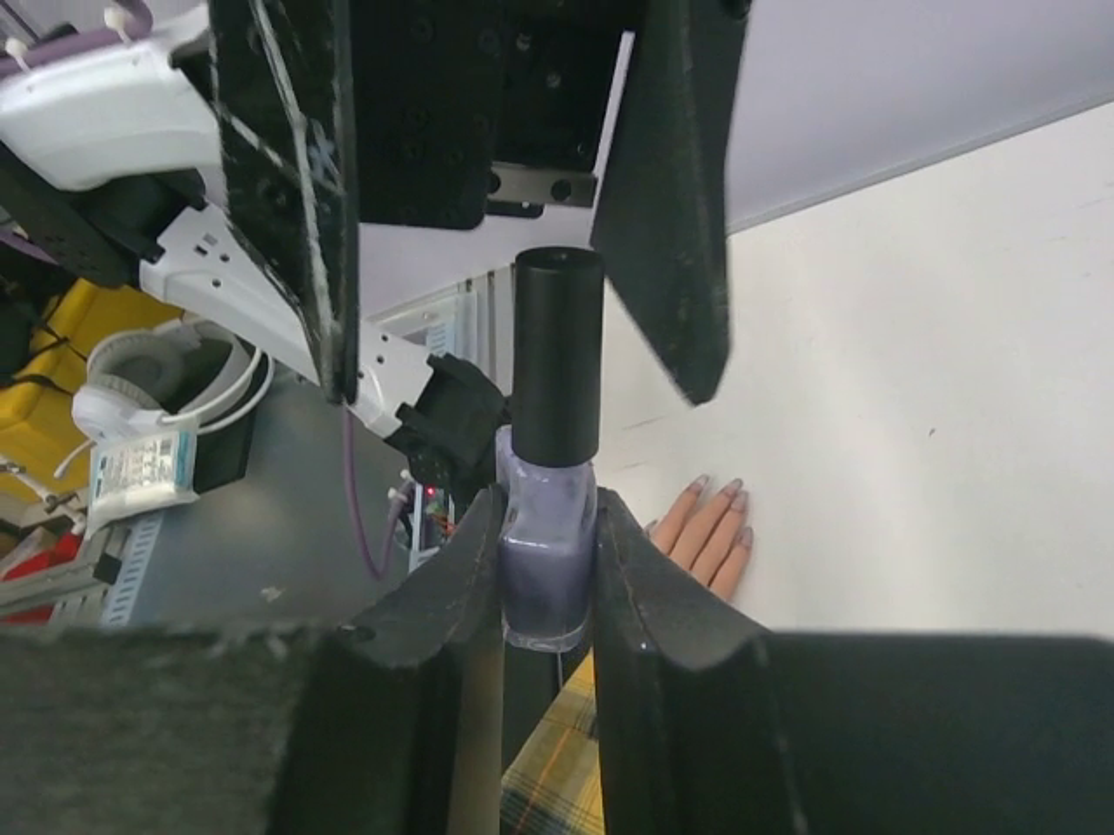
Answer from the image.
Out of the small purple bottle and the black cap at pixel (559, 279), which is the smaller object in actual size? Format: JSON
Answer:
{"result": "black cap"}
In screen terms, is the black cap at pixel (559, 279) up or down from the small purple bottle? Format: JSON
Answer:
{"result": "up"}
